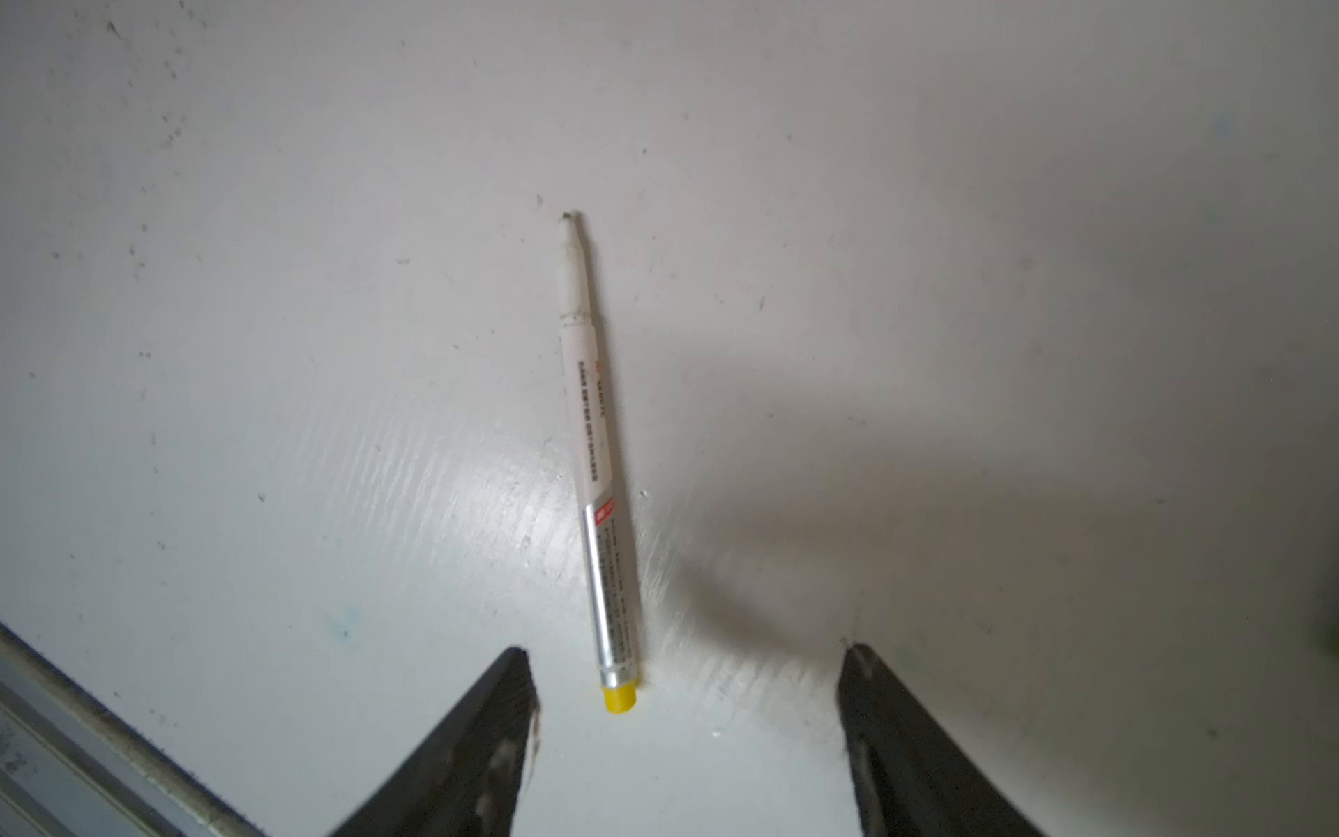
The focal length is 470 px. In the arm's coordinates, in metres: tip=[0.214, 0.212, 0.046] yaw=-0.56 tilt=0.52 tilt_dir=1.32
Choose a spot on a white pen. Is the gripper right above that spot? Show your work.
White pen: pixel (616, 655)
Where the gripper would land: (702, 607)
Error right in the image ≈ -0.025 m
Error up in the image ≈ -0.015 m
Image right, in the arm's axes = (cos(yaw), sin(yaw)) = (cos(-0.56), sin(-0.56)) = (0.847, -0.531)
Image up, in the arm's axes = (-sin(yaw), cos(yaw)) = (0.531, 0.847)
Move = error right · image right + error up · image up = -0.025 · (0.847, -0.531) + (-0.015) · (0.531, 0.847) = (-0.029, 0.001) m
Goal = tip + move = (0.214, 0.212) + (-0.029, 0.001) = (0.185, 0.213) m
Length of the move = √((-0.029)² + 0.001²) = 0.029 m
Lined up (within 0.02 m)? 0.029 ≥ 0.02, so no
